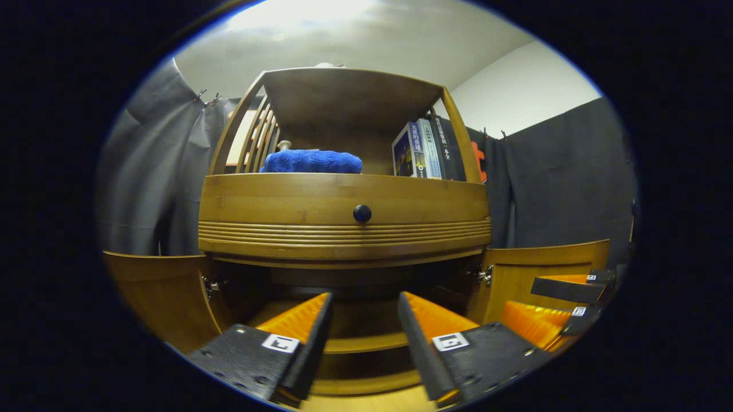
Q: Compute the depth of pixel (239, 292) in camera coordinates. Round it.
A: 0.30 meters.
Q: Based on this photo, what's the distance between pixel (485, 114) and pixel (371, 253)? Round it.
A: 1.50 meters.
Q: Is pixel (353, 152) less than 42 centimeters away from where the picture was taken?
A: No.
